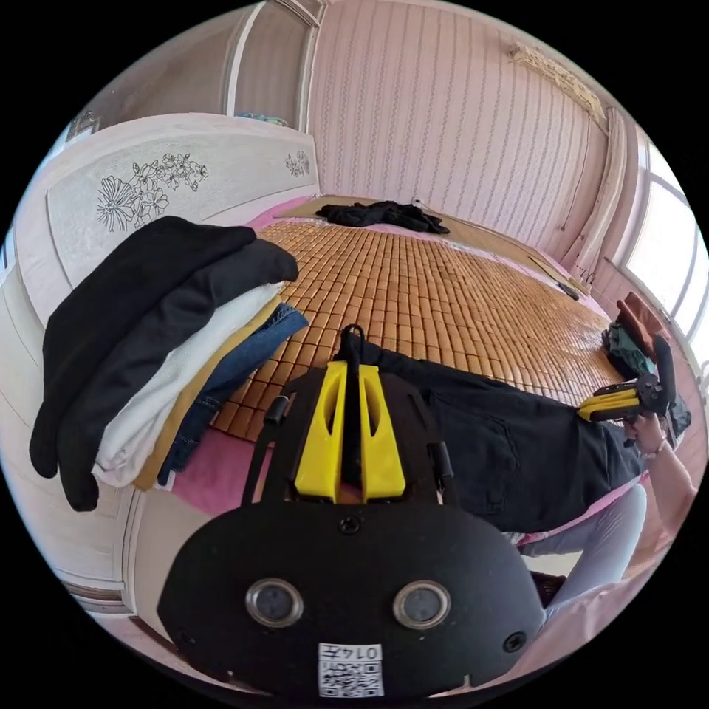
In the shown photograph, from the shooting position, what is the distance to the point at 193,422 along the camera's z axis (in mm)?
236

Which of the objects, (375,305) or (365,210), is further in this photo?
(365,210)

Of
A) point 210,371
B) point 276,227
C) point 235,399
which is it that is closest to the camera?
point 210,371

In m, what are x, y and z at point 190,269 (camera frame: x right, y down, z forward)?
(-0.172, -0.094, 0.158)

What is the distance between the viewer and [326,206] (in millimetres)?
1092

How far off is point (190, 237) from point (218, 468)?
325 millimetres

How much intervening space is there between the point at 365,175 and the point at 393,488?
102.41 inches

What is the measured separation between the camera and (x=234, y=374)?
0.275 m

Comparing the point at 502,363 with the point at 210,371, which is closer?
the point at 210,371

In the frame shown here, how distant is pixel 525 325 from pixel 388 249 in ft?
1.991

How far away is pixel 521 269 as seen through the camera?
38.95 inches

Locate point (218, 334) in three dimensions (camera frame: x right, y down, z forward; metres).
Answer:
(-0.155, -0.031, 0.200)

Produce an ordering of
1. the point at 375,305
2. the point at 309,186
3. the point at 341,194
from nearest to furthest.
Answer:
the point at 375,305 → the point at 309,186 → the point at 341,194

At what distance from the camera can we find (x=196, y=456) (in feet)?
0.799

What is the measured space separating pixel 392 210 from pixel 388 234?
331 millimetres

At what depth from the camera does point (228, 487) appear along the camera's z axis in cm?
22.9

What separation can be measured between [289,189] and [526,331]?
1829mm

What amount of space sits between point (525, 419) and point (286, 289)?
0.641 metres

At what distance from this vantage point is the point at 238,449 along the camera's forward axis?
0.264 meters

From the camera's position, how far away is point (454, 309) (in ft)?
1.782

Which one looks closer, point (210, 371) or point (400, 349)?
point (210, 371)

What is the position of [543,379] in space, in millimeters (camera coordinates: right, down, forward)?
(478, 46, 407)

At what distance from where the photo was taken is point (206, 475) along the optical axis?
23.1cm
